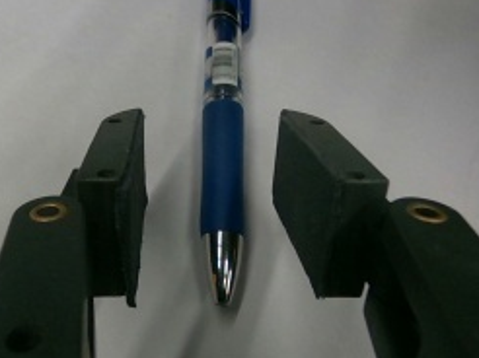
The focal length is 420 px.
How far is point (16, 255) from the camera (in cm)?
6.1
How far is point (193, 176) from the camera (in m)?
0.118
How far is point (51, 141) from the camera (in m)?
0.121
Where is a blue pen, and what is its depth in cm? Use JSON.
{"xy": [228, 16], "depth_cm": 13.8}
